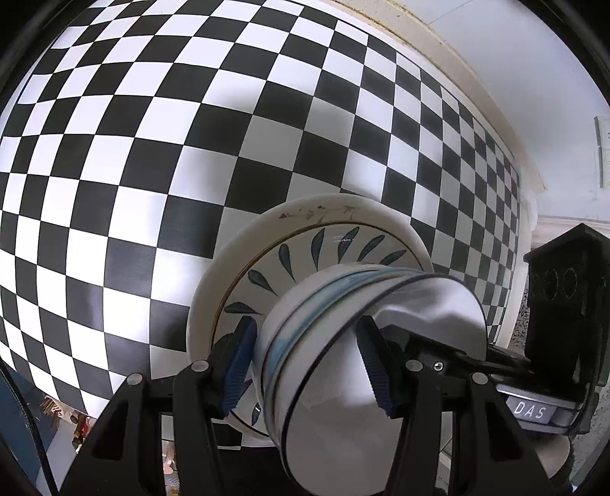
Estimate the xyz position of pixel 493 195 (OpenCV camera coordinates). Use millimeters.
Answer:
(300, -102, 278)

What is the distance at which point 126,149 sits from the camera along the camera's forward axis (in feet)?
0.383

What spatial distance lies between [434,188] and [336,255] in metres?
0.155

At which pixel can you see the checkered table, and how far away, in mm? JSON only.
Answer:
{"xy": [152, 152], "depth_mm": 125}

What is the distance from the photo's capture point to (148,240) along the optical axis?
0.133m

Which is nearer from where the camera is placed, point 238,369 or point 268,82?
point 238,369

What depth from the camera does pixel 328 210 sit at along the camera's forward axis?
0.134 m

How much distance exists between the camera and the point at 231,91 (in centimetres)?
13.8

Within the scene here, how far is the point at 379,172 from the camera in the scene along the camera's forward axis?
0.626ft

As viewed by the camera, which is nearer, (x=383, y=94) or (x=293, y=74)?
(x=293, y=74)

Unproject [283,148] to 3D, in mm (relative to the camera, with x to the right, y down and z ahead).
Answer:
(-17, -82, 159)

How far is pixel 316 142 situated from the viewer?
16.8 cm

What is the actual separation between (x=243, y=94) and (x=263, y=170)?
0.068 m

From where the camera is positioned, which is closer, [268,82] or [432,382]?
[432,382]

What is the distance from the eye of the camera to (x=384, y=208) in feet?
0.485

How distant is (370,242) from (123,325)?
0.191 meters

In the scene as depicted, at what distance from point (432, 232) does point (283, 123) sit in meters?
0.183

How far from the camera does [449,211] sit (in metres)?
0.233
